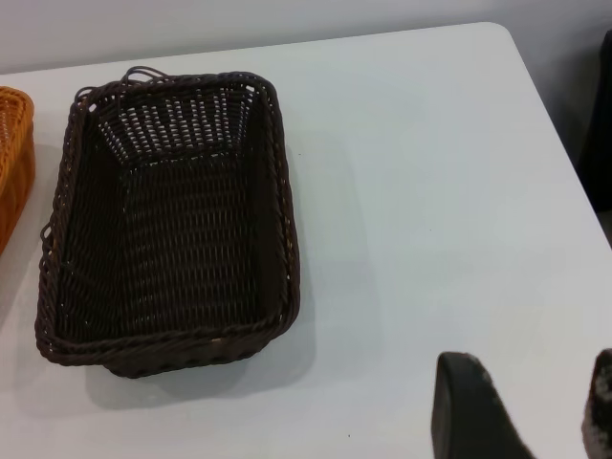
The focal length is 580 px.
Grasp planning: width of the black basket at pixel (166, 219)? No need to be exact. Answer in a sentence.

I'd estimate 20 centimeters.

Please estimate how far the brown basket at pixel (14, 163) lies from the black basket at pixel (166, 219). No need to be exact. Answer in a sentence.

It comes to 15 centimeters.

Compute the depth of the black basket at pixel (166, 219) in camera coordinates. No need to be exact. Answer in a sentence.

The depth is 59 centimeters.

